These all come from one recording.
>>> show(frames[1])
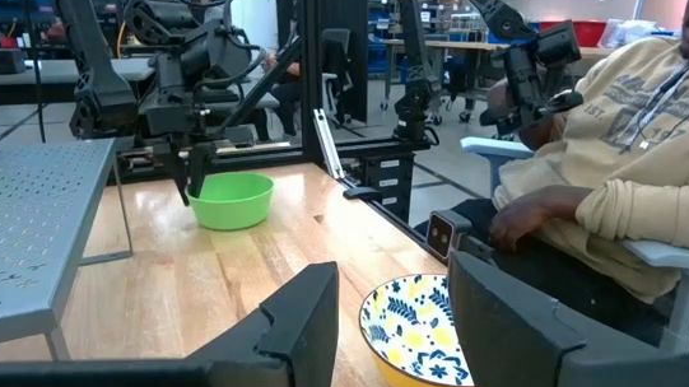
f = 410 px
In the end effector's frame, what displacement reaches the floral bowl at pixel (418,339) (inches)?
Right by 1.7 inches, down by 6.7 inches and forward by 7.0 inches.
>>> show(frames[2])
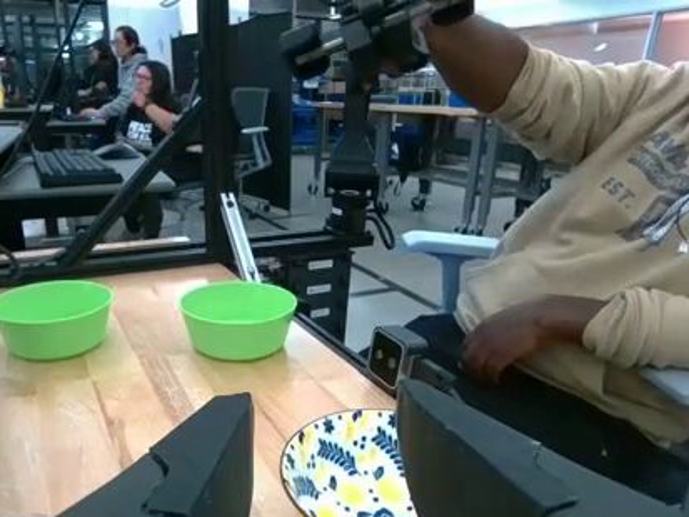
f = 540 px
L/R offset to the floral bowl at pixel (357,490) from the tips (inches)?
Right by 1.7 inches.
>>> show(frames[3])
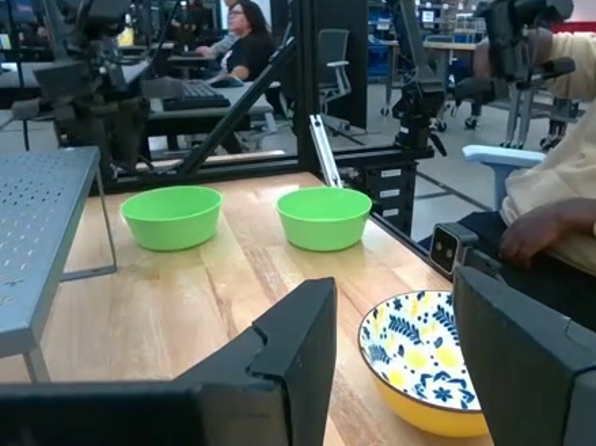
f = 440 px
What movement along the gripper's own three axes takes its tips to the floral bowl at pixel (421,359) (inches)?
Right by 1.7 inches, down by 6.7 inches and forward by 7.0 inches.
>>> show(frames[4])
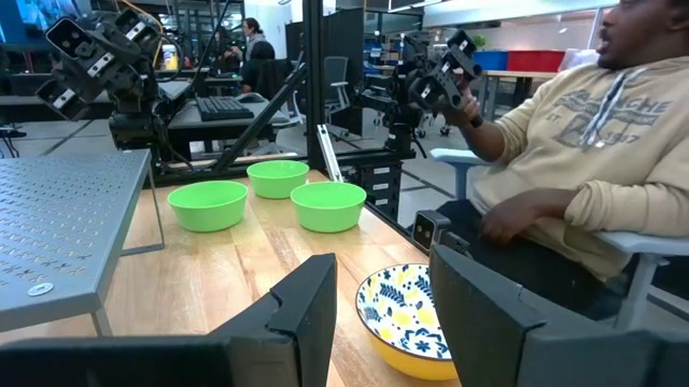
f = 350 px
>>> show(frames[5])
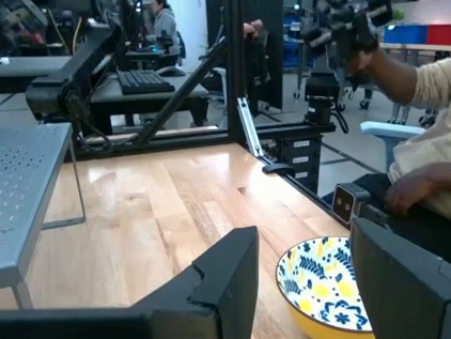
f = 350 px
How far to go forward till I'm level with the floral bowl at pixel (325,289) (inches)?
7.1 inches.
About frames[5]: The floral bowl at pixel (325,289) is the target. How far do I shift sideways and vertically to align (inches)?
Right by 1.7 inches and down by 6.6 inches.
